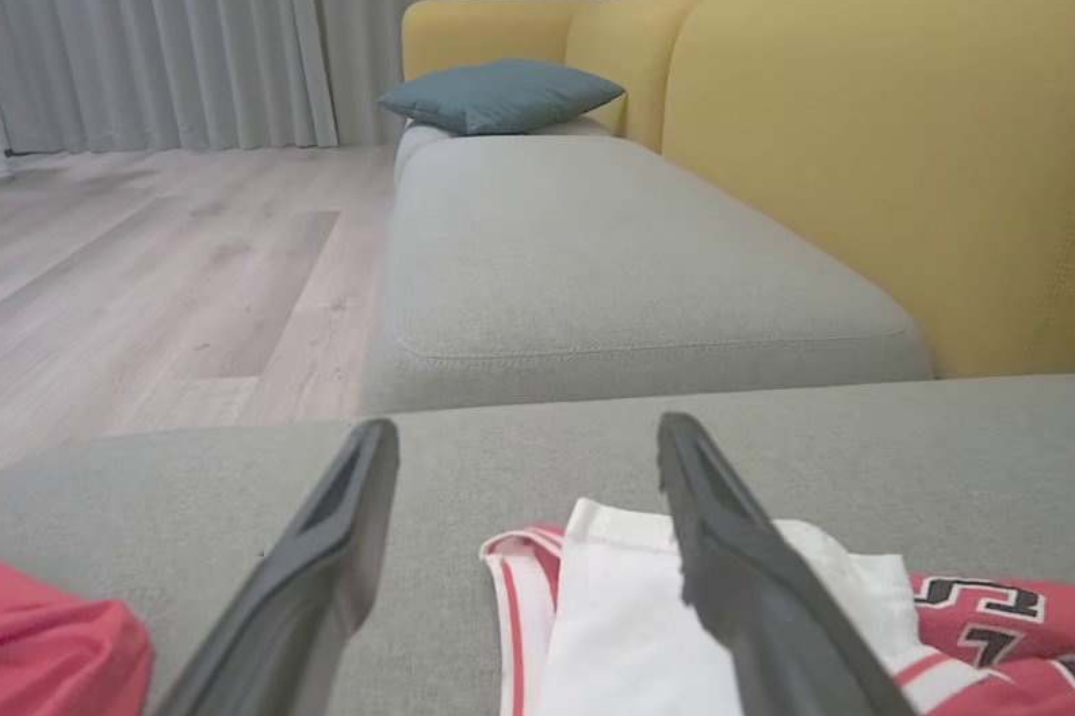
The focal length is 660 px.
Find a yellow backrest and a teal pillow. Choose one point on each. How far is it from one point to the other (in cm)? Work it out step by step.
Yellow backrest: at (1049, 129), depth ≈ 55.8 cm
Teal pillow: at (508, 95), depth ≈ 159.5 cm
Gap across the image ≈ 68.3 cm
Depth gap = 159.5 − 55.8 = 103.7 cm
Distance = √(gap across the image² + depth gap²) = √(68.3² + 103.7²) = 124.2 cm
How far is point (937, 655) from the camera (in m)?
0.209
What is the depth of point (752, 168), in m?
1.105
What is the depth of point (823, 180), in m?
0.893
